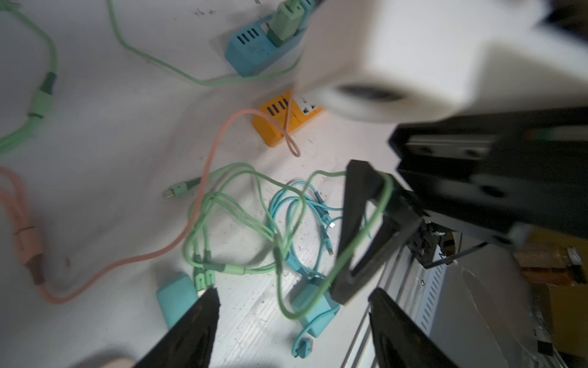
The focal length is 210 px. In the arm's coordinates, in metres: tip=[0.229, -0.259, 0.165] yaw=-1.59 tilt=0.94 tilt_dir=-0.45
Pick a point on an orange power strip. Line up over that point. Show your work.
Orange power strip: pixel (280, 119)
Where the gripper would land: (222, 277)
Gap right in the image ~ 0.048 m
Gap up in the image ~ 0.181 m
Image right, in the arm's axes = (cos(yaw), sin(yaw)) = (cos(-1.59), sin(-1.59)) = (-0.019, -1.000)
Image up, in the arm's axes = (-sin(yaw), cos(yaw)) = (1.000, -0.019)
Move = gap right * image right + gap up * image up = 0.048 * (-0.019, -1.000) + 0.181 * (1.000, -0.019) = (0.180, -0.051) m
New position = tip + move = (0.229, -0.259) + (0.180, -0.051) = (0.409, -0.310) m
Distance to move = sqrt(0.180**2 + (-0.051)**2) = 0.187 m
Already lined up (within 0.02 m)? 0.187 >= 0.02, so no
